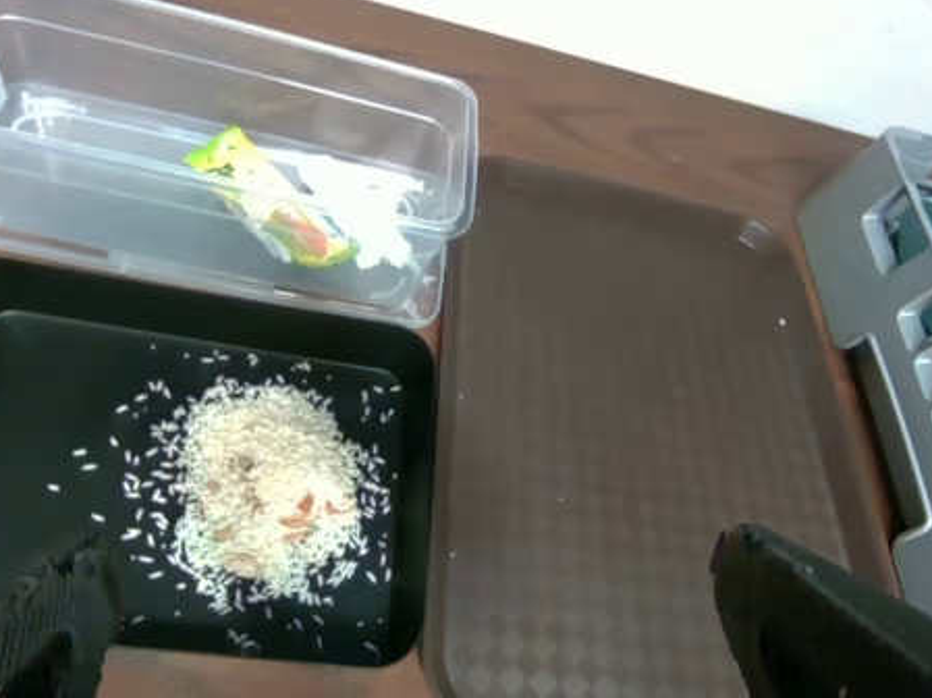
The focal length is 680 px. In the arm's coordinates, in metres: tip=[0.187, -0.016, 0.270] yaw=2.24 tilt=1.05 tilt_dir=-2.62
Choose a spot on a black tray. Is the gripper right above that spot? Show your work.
Black tray: pixel (44, 341)
Where the gripper would land: below the image
Gap right in the image ~ -0.147 m
Gap up in the image ~ 0.180 m
Image right, in the arm's axes = (cos(yaw), sin(yaw)) = (cos(2.24), sin(2.24)) = (-0.620, 0.784)
Image up, in the arm's axes = (-sin(yaw), cos(yaw)) = (-0.784, -0.620)
Move = gap right * image right + gap up * image up = -0.147 * (-0.620, 0.784) + 0.180 * (-0.784, -0.620) = (-0.050, -0.227) m
Goal = tip + move = (0.187, -0.016) + (-0.050, -0.227) = (0.137, -0.243) m
Distance to move = sqrt((-0.050)**2 + (-0.227)**2) = 0.232 m
Lined up (within 0.02 m)? 0.232 >= 0.02, so no
